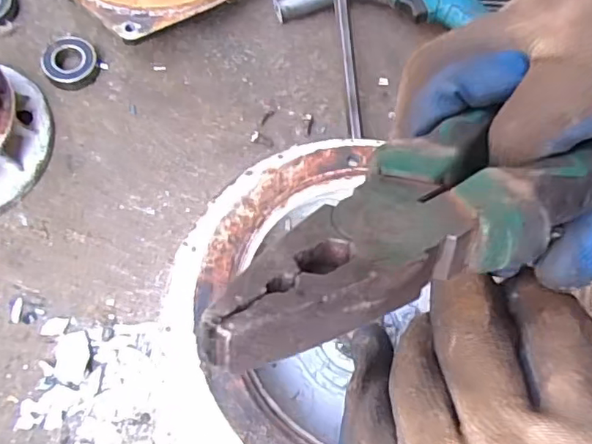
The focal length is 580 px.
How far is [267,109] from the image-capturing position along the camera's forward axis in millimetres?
561

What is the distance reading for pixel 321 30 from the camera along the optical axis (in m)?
0.602

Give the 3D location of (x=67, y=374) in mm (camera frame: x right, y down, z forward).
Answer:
(-182, 121, 459)

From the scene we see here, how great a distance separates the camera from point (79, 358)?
1.526 ft

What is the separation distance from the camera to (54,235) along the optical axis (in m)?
0.505

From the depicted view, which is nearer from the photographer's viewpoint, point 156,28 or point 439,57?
point 439,57

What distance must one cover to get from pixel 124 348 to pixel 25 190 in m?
0.172

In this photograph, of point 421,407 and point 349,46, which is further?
point 349,46

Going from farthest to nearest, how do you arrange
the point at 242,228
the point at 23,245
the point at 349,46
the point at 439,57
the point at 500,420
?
the point at 349,46 → the point at 23,245 → the point at 242,228 → the point at 439,57 → the point at 500,420

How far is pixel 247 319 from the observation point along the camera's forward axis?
0.102m

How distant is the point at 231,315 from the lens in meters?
0.103

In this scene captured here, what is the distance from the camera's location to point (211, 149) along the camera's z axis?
545 millimetres

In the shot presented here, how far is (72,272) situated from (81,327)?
0.049m

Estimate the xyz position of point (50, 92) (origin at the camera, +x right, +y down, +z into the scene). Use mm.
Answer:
(-235, -124, 553)

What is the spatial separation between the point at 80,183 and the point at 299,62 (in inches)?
9.63

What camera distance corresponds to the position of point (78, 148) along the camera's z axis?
0.538 meters

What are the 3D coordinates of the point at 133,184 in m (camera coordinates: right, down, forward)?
(-0.148, -0.034, 0.526)

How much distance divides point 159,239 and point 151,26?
0.646 ft

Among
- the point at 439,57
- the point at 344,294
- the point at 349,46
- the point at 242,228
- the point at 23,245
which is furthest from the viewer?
the point at 349,46

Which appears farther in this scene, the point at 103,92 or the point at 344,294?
the point at 103,92

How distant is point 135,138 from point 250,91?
12.1 cm

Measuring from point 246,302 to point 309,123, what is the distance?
18.30 inches

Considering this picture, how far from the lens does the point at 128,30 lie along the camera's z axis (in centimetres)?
53.1
